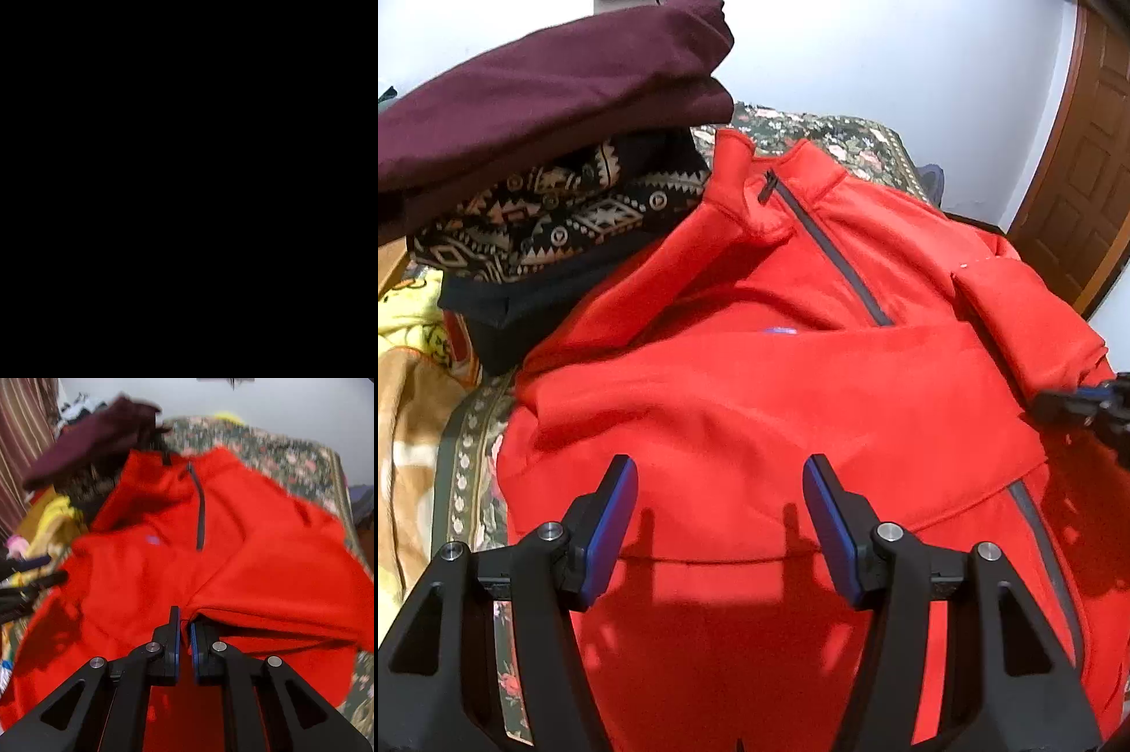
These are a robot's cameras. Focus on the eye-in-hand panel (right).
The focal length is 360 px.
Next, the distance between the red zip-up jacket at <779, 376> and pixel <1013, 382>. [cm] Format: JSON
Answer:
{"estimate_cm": 16.6}
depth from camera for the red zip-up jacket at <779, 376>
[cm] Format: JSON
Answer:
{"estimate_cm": 22.0}
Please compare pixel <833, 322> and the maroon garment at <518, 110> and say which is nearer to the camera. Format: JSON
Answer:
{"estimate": "maroon garment at <518, 110>"}
